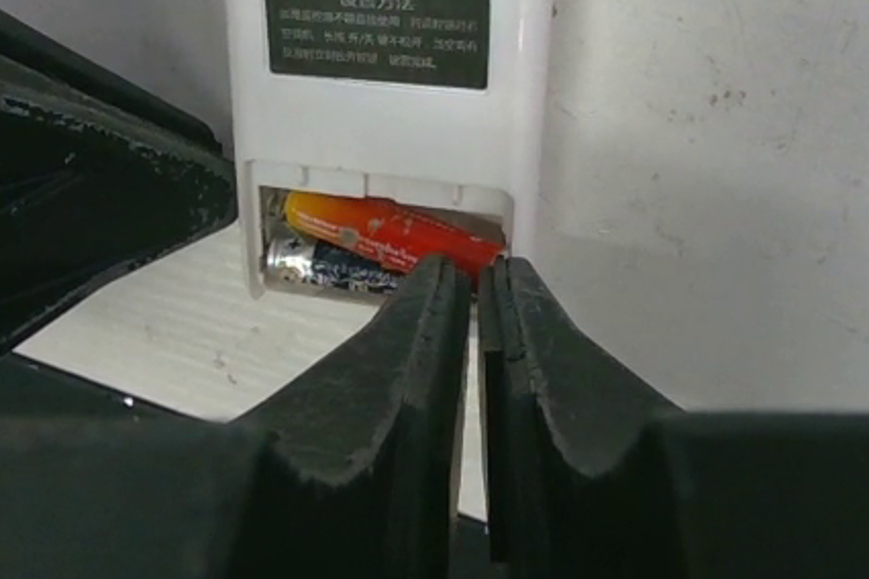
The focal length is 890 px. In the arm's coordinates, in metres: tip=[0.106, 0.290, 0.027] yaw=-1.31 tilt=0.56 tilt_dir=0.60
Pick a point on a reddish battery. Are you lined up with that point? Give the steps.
Reddish battery: at (372, 227)
Going straight down, the gripper lands at: (474, 262)
Gap right in the image ~ -0.019 m
Gap up in the image ~ 0.004 m
Image right, in the arm's axes = (cos(yaw), sin(yaw)) = (cos(-1.31), sin(-1.31)) = (0.258, -0.966)
Image up, in the arm's axes = (-sin(yaw), cos(yaw)) = (0.966, 0.258)
Move = gap right * image right + gap up * image up = -0.019 * (0.258, -0.966) + 0.004 * (0.966, 0.258) = (-0.001, 0.019) m
Goal = tip + move = (0.106, 0.290) + (-0.001, 0.019) = (0.105, 0.309) m
Distance to move = sqrt((-0.001)**2 + 0.019**2) = 0.019 m
Lined up (within 0.02 m)? 0.019 < 0.02, so yes
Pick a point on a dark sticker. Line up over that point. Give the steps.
Dark sticker: at (384, 29)
Going straight down, the gripper lands at: (474, 262)
Gap right in the image ~ -0.014 m
Gap up in the image ~ 0.039 m
Image right, in the arm's axes = (cos(yaw), sin(yaw)) = (cos(-1.31), sin(-1.31)) = (0.258, -0.966)
Image up, in the arm's axes = (-sin(yaw), cos(yaw)) = (0.966, 0.258)
Move = gap right * image right + gap up * image up = -0.014 * (0.258, -0.966) + 0.039 * (0.966, 0.258) = (0.034, 0.024) m
Goal = tip + move = (0.106, 0.290) + (0.034, 0.024) = (0.140, 0.314) m
Distance to move = sqrt(0.034**2 + 0.024**2) = 0.042 m
Lined up before moving (within 0.02 m)? 0.042 >= 0.02, so no
